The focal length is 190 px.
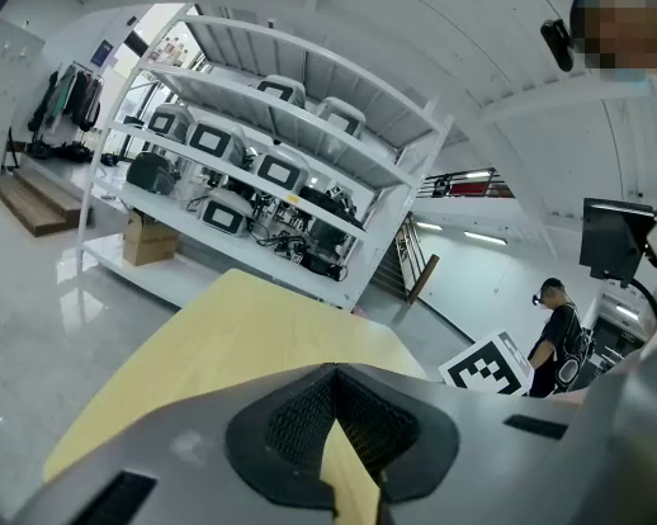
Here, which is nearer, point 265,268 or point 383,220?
point 265,268

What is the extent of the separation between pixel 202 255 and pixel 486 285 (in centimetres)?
515.2

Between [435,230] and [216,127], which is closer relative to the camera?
[216,127]

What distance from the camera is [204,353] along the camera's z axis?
236 mm

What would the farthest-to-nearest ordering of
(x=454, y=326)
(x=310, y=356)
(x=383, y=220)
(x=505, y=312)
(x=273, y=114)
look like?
(x=454, y=326)
(x=505, y=312)
(x=383, y=220)
(x=273, y=114)
(x=310, y=356)

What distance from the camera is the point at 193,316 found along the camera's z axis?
0.957 ft

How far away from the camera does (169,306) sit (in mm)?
1116

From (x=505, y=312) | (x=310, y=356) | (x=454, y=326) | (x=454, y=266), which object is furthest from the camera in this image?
(x=454, y=266)

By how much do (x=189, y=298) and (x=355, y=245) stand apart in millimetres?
1332

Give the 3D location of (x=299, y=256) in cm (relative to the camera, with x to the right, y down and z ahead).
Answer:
(-19.7, -4.0, 131.3)

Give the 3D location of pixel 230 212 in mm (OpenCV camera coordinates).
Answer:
(-616, -318, 1115)

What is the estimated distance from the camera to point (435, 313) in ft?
14.52

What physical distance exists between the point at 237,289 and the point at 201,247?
1737 mm

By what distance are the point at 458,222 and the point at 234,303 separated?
5.75 metres

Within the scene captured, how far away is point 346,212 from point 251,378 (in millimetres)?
1227

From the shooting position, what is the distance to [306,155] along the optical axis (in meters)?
1.52

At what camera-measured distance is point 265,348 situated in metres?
0.31

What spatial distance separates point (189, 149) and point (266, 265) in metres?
0.78

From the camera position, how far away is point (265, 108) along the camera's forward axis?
0.92 metres

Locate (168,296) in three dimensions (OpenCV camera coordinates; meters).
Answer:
(-1.014, 0.202, 0.997)

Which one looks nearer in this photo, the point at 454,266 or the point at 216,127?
the point at 216,127

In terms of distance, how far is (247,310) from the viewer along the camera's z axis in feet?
1.30

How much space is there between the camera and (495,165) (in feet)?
5.57
